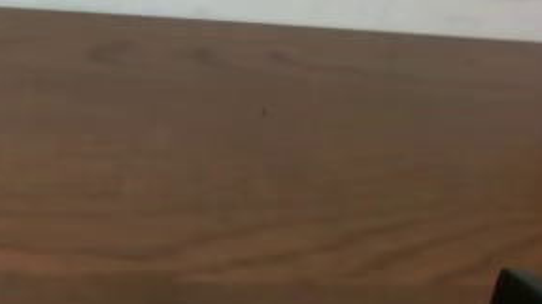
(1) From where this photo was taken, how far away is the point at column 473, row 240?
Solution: 0.408 m
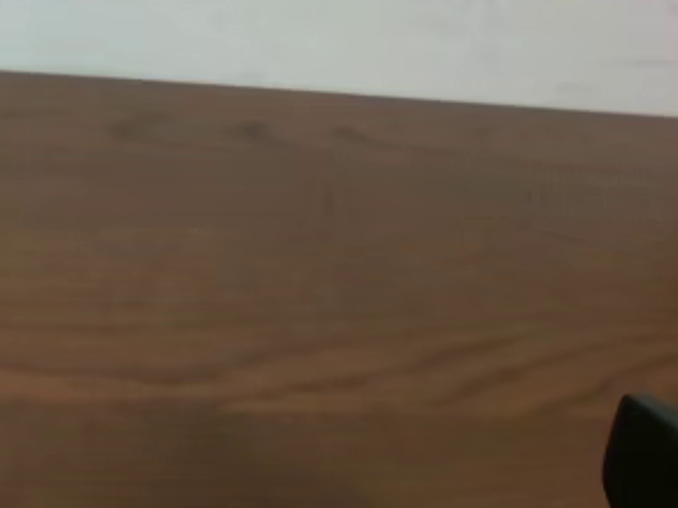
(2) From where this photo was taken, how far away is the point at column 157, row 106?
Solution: 0.558 m
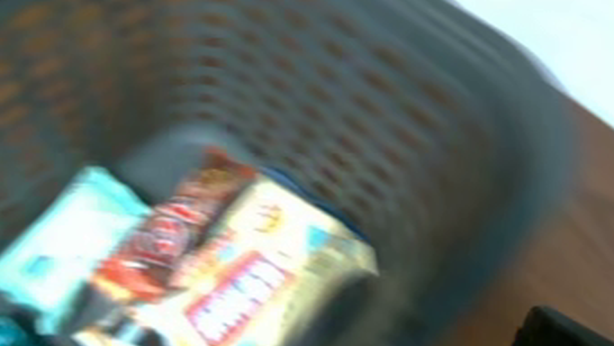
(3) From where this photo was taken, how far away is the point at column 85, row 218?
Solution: 0.446 m
